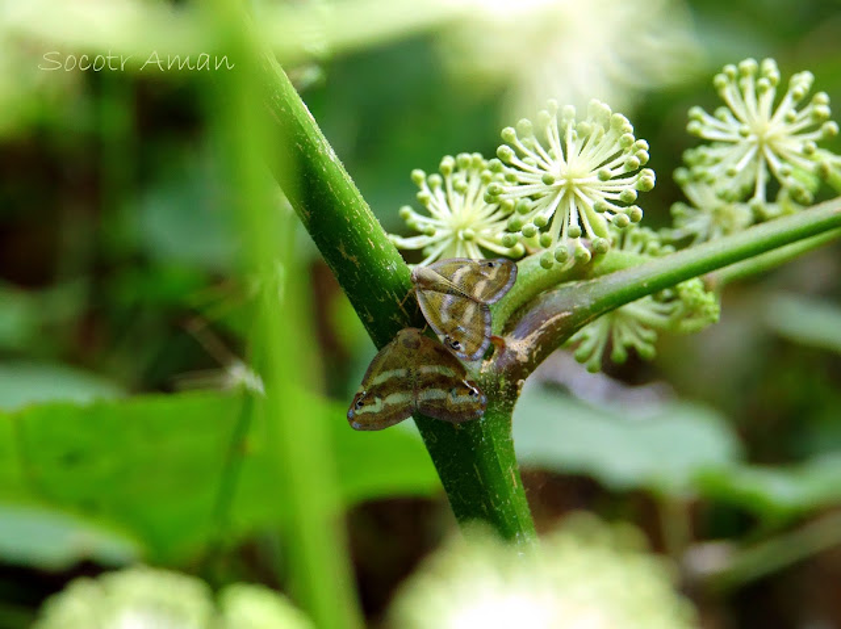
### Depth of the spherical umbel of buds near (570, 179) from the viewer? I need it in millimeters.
roughly 140 millimeters

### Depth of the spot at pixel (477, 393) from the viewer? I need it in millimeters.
roughly 130 millimeters

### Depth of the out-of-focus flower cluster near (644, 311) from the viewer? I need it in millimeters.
roughly 150 millimeters

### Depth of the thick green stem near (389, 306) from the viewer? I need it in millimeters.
roughly 130 millimeters

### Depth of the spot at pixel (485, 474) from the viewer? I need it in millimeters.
roughly 131 millimeters

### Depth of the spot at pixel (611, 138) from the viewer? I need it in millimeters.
roughly 140 millimeters

